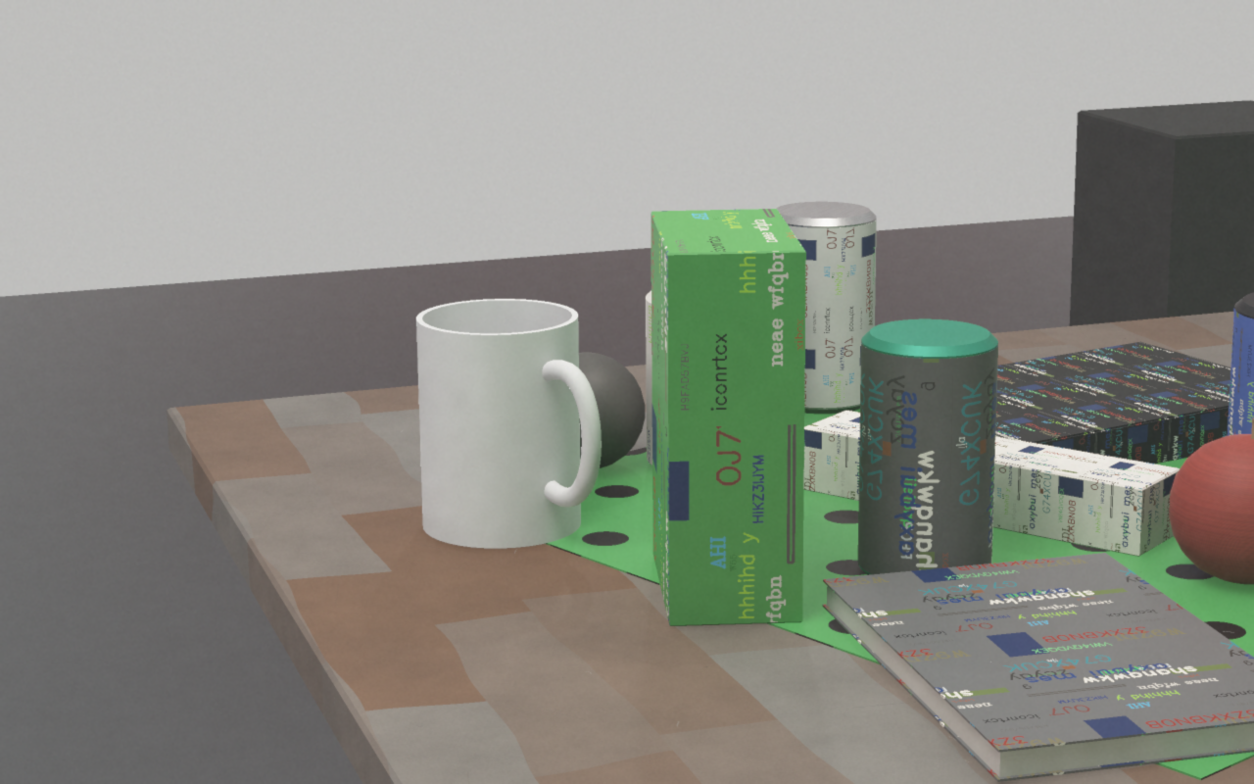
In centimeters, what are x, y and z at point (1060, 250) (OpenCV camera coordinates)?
(105.1, -34.3, 597.9)

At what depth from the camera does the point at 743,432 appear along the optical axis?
3.708ft

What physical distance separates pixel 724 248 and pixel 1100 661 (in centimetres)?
24.8

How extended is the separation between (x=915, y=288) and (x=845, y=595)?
4.47 meters

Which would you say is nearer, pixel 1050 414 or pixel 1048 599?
pixel 1048 599

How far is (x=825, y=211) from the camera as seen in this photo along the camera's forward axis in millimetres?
1510

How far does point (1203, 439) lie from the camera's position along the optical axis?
142.1 centimetres

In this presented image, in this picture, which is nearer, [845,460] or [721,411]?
[721,411]

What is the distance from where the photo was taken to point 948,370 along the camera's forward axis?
1166mm

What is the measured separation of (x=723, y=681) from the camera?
108.7 cm

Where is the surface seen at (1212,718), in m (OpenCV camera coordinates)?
(0.238, 0.133, 1.002)

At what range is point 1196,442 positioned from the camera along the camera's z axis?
1.42 m

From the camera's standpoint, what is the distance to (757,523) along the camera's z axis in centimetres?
114.2

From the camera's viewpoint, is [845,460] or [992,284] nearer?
[845,460]

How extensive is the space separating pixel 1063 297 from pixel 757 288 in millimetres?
4453

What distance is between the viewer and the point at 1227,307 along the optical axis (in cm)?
386.4

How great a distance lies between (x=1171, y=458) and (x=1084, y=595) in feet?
0.94
